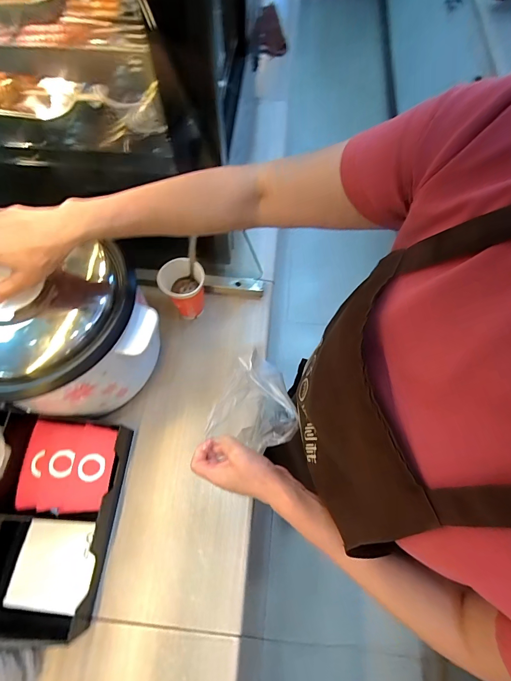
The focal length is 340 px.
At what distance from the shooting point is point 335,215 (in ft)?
1.21

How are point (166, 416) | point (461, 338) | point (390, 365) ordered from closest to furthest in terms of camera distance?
point (461, 338) → point (390, 365) → point (166, 416)

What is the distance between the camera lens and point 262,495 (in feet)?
1.30

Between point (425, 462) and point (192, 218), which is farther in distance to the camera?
point (192, 218)

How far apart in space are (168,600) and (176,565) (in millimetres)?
44

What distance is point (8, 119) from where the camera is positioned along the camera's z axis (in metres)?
0.52

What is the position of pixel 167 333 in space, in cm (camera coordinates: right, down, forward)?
(-16.8, -1.4, 66.0)

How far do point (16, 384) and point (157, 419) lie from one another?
24.4 centimetres

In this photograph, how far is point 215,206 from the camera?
0.39m

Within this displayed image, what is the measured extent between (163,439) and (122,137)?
0.51m

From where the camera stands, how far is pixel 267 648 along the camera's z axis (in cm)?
114.0

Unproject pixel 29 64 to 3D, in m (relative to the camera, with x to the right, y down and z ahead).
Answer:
(-0.267, -0.326, 0.406)

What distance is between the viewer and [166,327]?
2.206 ft

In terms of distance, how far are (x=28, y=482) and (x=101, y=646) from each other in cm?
25.4

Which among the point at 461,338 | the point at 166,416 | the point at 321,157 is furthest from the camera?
the point at 166,416

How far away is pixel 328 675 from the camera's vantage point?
1.14 m

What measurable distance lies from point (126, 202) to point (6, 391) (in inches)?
10.34

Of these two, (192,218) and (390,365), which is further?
(192,218)

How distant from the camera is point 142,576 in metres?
0.52

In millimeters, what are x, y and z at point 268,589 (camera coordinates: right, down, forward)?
(46, 872, 1201)

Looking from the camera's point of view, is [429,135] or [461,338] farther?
[429,135]

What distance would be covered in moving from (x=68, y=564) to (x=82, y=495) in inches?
4.07

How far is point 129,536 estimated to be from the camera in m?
0.53
